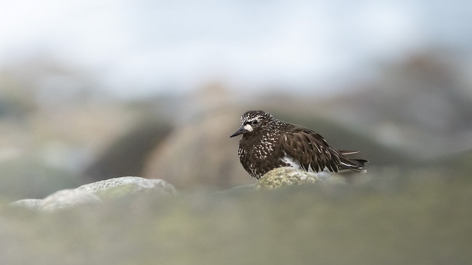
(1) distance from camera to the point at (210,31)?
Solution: About 5.8 ft.
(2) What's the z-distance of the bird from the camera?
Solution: Somewhere near 5.0 ft.
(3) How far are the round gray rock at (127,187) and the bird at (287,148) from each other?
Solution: Roughly 0.9 ft.
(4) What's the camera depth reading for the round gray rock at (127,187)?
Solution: That's 4.8 ft.
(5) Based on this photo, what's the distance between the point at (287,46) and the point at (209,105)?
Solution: Somewhere around 0.6 ft.
